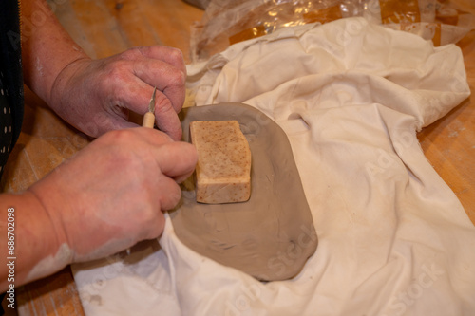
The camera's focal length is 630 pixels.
> How far away does the rectangular clay block sit from the point where this was shot (meters)? Answer in a sentence.
The range from the camera to the rectangular clay block is 0.58m.
> How broad is the rectangular clay block (meters)? Answer in a sentence.
The width across the rectangular clay block works out to 0.05m.
> To grasp the clay slab, what opening width is needed (meters)? Answer in a sentence.
Edge to edge, the clay slab spans 0.12m.
> Depth of the clay slab from the viewer (meters)? Answer in a sentence.
The camera's distance to the clay slab comes out to 0.56m.
